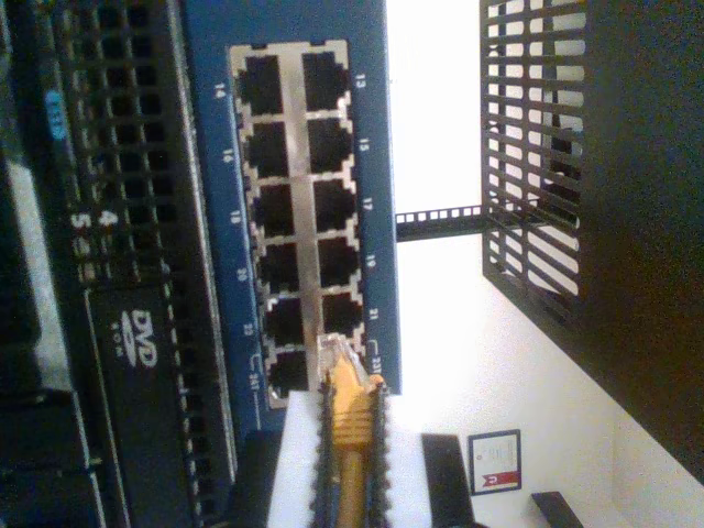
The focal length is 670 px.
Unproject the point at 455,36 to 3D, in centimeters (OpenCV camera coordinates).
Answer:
(28.5, -67.0, 200.6)

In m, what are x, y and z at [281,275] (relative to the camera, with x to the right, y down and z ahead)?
(-0.019, 0.003, 0.161)

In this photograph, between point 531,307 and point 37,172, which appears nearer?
point 37,172

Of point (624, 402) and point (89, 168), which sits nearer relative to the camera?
point (89, 168)

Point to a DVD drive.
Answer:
(144,342)

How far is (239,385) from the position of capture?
0.165 meters

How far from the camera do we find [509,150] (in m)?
0.521

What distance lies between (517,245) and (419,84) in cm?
159.8

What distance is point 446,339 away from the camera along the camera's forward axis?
9.069ft

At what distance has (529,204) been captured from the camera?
1.583 ft

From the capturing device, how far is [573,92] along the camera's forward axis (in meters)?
0.393

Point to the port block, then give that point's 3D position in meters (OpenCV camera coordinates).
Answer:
(294, 208), at (-0.015, -0.012, 0.156)

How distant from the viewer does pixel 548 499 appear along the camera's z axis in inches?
120.18

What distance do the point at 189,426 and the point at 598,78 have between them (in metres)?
0.297

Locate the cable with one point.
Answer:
(349, 462)

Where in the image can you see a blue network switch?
(374,164)

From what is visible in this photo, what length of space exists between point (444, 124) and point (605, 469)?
1.891 metres

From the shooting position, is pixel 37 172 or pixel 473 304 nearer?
pixel 37 172

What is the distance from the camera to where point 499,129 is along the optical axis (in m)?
0.538

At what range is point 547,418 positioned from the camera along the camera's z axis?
2.953 m

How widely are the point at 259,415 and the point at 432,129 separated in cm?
197.4
